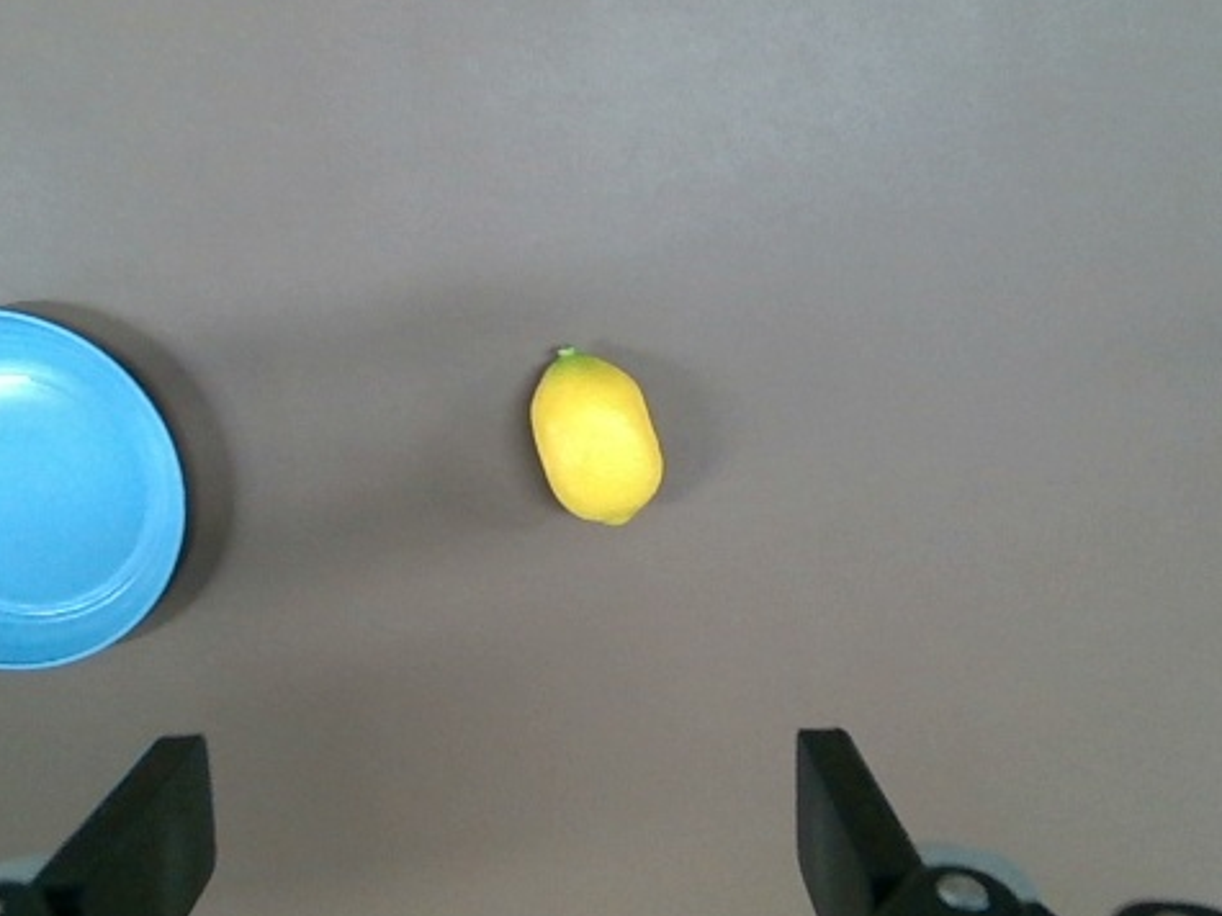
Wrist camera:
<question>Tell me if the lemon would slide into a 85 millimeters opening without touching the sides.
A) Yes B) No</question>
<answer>A</answer>
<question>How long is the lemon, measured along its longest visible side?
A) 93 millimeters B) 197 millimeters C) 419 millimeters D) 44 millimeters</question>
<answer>A</answer>
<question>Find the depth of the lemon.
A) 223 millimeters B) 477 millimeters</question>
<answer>B</answer>
